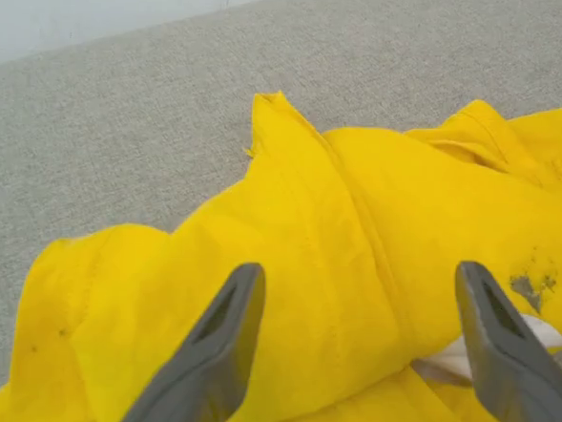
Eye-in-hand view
how much deeper in the frame is the surface at (223, 66) than the surface at (504, 366)
Give it in centimeters.
Answer:
~20.1 centimeters
What's the camera depth reading for the surface at (317, 281) (centimeters)?
Answer:
~13.1 centimeters
I'd like the distance from the camera to the surface at (304, 409). Give it in centimeters.
Answer:
~12.2 centimeters
